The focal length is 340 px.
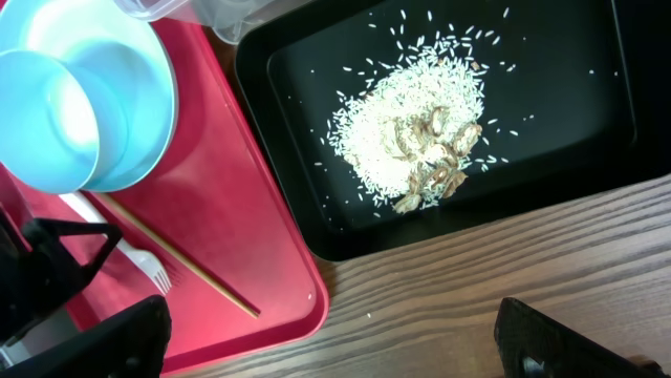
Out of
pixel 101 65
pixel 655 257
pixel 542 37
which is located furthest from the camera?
pixel 101 65

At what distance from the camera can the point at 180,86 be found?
11.87 inches

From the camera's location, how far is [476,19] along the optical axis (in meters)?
0.245

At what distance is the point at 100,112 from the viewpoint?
0.277 m

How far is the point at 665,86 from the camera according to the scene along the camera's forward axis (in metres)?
0.218

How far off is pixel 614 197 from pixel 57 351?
13.22 inches

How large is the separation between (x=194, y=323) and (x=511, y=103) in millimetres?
373

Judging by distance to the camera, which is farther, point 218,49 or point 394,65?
point 218,49

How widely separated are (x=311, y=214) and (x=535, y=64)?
0.208 meters

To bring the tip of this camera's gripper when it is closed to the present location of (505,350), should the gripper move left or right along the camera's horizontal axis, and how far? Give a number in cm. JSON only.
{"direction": "right", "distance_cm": 4.6}

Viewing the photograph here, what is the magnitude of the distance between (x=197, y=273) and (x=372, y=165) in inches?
8.36

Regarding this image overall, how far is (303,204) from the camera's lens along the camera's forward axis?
292 mm

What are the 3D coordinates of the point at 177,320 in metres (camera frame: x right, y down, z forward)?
(-0.170, 0.146, 0.372)

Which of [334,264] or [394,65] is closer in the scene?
[394,65]

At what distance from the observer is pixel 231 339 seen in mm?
365

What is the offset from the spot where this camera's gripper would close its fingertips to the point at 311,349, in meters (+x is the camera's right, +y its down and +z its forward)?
(-0.021, 0.131, 0.254)

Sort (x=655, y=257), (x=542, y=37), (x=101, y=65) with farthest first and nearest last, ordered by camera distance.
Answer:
(x=101, y=65) → (x=655, y=257) → (x=542, y=37)

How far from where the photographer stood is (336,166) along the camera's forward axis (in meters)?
0.294

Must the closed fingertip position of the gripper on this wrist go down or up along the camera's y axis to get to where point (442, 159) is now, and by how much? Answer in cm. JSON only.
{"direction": "up", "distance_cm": 5.8}

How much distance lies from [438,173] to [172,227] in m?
0.261

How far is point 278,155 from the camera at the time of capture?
0.273 metres

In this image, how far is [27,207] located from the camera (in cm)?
37.1

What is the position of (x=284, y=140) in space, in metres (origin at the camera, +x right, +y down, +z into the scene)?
(-0.040, -0.040, 0.286)

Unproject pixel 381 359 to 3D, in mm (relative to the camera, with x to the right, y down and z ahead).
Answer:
(49, 170, 337)

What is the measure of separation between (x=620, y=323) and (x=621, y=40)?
22.6 centimetres

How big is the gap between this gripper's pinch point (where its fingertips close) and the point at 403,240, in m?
0.187

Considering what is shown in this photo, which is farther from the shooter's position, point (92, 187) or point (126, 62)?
point (92, 187)
